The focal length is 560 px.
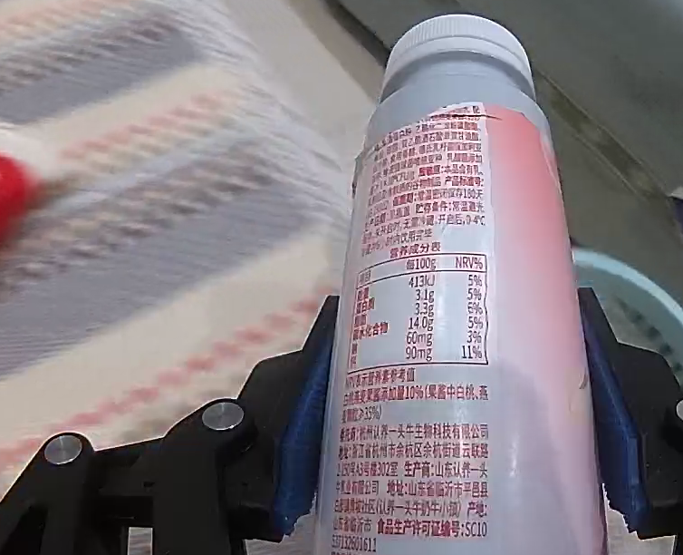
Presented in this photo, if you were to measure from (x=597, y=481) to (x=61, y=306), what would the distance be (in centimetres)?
20.7

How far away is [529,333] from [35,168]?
0.739 ft

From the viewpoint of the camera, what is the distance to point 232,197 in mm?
251

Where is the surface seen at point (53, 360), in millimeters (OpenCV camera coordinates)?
(-117, 38, 203)

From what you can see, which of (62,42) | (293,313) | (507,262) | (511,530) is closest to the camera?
(511,530)

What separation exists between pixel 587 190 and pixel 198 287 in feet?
1.89

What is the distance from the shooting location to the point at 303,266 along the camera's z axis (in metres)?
0.24

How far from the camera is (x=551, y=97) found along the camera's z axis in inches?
24.74

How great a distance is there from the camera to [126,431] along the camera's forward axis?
0.20 metres

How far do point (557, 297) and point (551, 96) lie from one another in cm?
61.5

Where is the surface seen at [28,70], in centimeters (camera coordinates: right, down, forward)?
(-18.7, -10.4, 26.9)

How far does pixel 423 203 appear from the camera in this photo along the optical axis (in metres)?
0.10

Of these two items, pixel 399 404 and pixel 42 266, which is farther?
pixel 42 266

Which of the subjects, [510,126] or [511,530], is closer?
[511,530]

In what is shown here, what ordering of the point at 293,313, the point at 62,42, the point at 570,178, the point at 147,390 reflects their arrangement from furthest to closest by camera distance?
the point at 570,178 > the point at 62,42 > the point at 293,313 > the point at 147,390

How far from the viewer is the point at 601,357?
9.2 cm

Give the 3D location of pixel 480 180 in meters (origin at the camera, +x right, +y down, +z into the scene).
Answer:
(0.027, -0.019, 0.106)

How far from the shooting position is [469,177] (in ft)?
0.35

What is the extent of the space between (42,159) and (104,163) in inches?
1.28

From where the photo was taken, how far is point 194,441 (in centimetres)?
8.3

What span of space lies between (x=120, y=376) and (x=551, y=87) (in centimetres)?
60.2

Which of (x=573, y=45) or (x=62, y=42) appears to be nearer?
(x=62, y=42)

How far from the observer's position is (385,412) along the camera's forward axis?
3.50 inches
